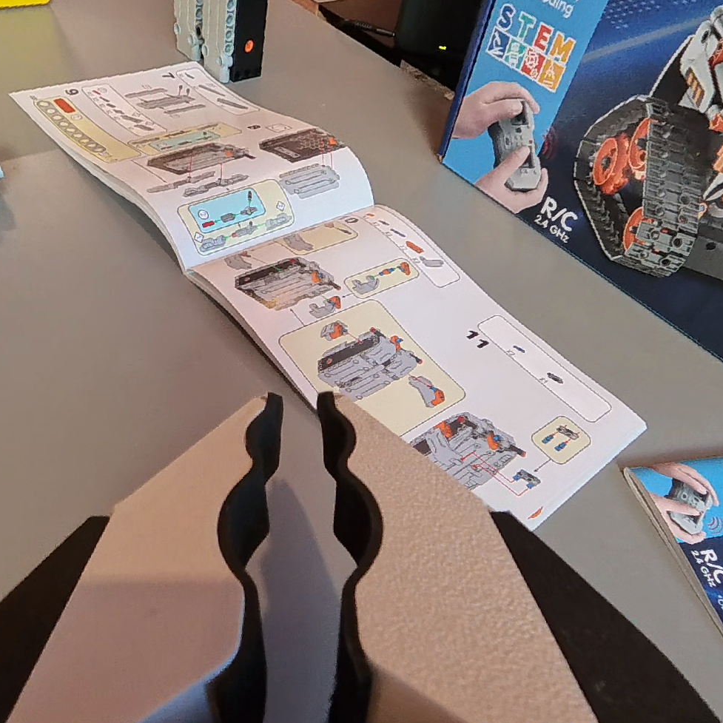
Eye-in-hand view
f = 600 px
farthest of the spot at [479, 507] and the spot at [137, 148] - The spot at [137, 148]
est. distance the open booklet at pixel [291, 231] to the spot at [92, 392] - 14.0 cm
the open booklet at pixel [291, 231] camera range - 31.8 cm
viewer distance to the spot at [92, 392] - 22.3 cm
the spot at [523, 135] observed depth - 35.9 cm
